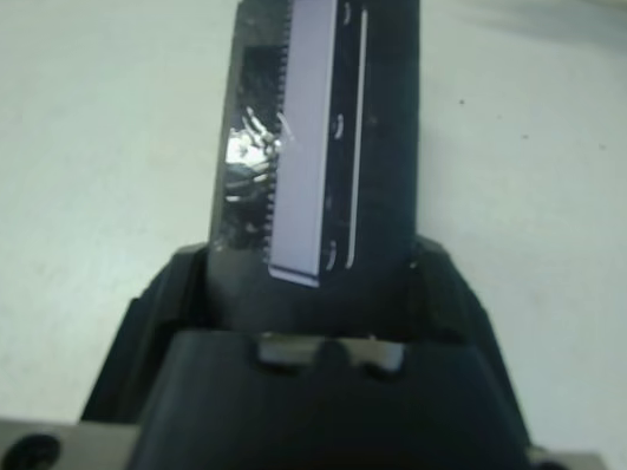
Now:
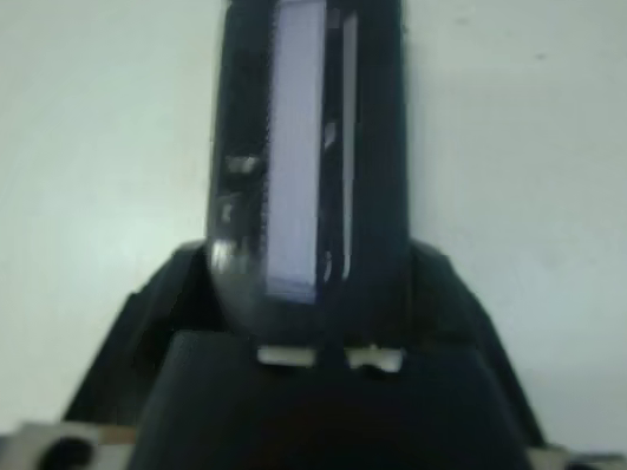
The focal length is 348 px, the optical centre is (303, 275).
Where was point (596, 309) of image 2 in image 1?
[568, 331]
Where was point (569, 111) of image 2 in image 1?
[547, 174]
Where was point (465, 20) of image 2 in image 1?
[469, 100]
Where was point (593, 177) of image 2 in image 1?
[566, 225]
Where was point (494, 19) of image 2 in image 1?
[491, 103]
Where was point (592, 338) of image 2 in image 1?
[563, 356]
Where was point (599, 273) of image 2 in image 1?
[570, 300]
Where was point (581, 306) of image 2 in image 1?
[554, 325]
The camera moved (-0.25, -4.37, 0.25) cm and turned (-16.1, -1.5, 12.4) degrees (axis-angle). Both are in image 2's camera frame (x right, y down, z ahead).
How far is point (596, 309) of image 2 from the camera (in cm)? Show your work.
Same point in image 1: (568, 331)
Lens distortion: small
With the camera's turn undone = (568, 331) rotated by (16.1, 1.5, -12.4) degrees = (583, 172)
Disparity in y = 172 − 309 = -137 px
Pixels from centre = 172 − 275 = -103 px
Depth = (focal length × move down − pixels from centre × move ahead) / disparity = (348 × (-4.37) − (-103) × 0.25) / (-137) = (-1520.76 − (-25.75)) / (-137) = -1495.01 / (-137) = 10.9 cm
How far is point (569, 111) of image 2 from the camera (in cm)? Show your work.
Same point in image 1: (547, 174)
Lens distortion: small
With the camera's turn undone = (547, 174) rotated by (16.1, 1.5, -12.4) degrees = (558, -13)
Disparity in y = -13 − 111 = -124 px
Pixels from centre = -13 − 275 = -288 px
Depth = (focal length × move down − pixels from centre × move ahead) / disparity = (348 × (-4.37) − (-288) × 0.25) / (-124) = (-1520.76 − (-72)) / (-124) = -1448.76 / (-124) = 11.7 cm
